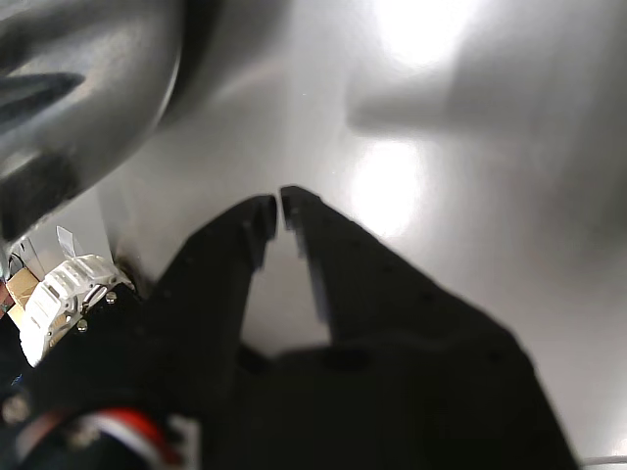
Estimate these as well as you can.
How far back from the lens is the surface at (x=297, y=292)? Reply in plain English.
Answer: Roughly 20.4 centimetres from the viewpoint.
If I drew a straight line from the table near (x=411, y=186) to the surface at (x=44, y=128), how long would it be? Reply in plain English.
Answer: 11.7 centimetres
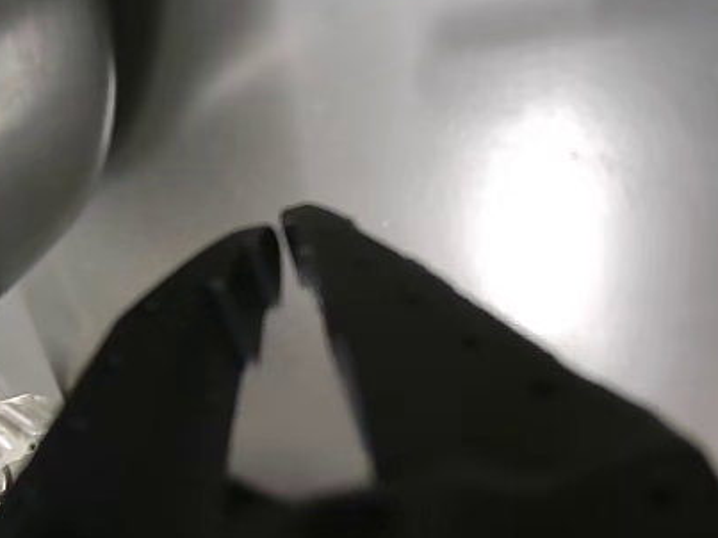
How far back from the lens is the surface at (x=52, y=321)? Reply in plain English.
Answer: Roughly 29.6 centimetres from the viewpoint.
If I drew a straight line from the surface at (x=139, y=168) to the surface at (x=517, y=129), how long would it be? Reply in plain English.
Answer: 11.1 centimetres
